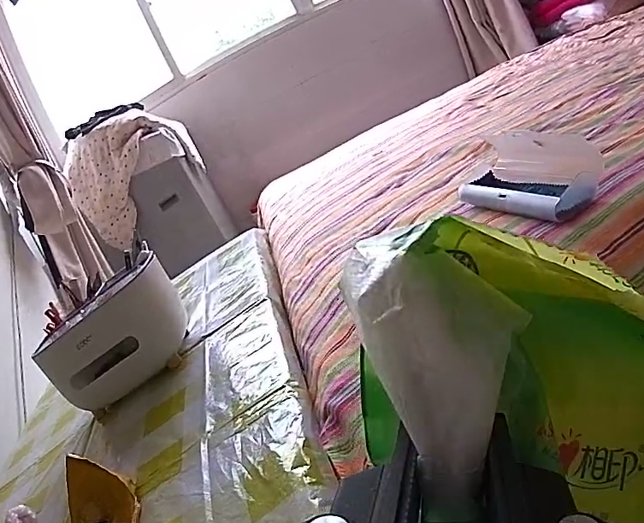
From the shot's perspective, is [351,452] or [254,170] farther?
[254,170]

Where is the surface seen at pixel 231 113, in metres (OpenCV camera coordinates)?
(-0.509, -0.784, 2.723)

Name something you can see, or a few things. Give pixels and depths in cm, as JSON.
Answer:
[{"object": "green tissue pack", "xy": [587, 400], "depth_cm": 10.4}]

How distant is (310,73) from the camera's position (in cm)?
274.1

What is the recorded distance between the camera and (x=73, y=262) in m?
1.77

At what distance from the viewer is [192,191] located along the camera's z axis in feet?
7.32

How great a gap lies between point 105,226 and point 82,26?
50.16 inches

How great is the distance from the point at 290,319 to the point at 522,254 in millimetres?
519

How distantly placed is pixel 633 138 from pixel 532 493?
0.51m

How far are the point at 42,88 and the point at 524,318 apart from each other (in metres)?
3.07

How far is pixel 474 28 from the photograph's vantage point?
262.3cm

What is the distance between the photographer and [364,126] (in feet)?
9.30

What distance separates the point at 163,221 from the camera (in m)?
2.22

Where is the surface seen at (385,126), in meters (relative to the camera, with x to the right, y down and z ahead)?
(0.167, -0.379, 1.443)

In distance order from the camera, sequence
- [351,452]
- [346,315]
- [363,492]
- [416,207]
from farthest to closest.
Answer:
1. [416,207]
2. [346,315]
3. [351,452]
4. [363,492]

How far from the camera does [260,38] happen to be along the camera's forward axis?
266.3cm

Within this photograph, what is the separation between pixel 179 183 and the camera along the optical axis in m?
2.21

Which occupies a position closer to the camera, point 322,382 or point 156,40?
point 322,382
